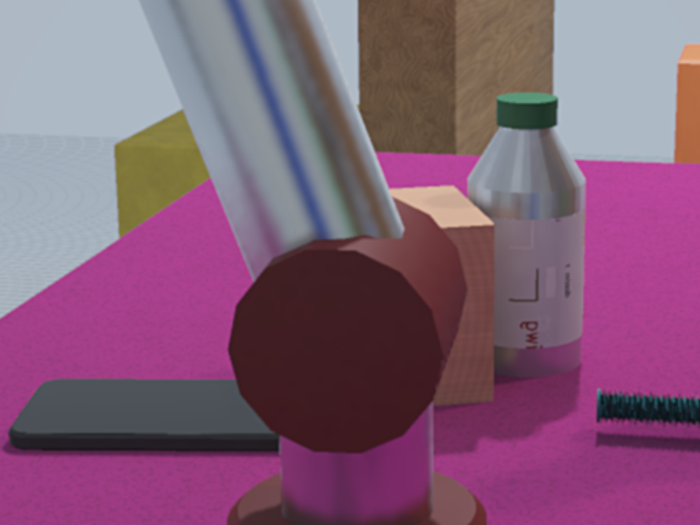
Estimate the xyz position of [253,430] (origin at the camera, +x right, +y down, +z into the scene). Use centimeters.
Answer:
(-4.2, 7.4, 74.2)

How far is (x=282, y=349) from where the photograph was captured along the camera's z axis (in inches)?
21.42

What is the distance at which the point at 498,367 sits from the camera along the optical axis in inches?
32.78

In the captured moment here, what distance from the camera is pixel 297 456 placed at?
1.874ft

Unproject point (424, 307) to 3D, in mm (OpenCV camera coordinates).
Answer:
(23, 14, 532)

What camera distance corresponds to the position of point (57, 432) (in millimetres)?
745

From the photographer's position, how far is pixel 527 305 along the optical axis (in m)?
0.820

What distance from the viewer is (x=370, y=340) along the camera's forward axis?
1.766 feet

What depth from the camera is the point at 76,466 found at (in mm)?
728

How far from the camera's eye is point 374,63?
1558 mm

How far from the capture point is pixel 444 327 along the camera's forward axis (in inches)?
21.57
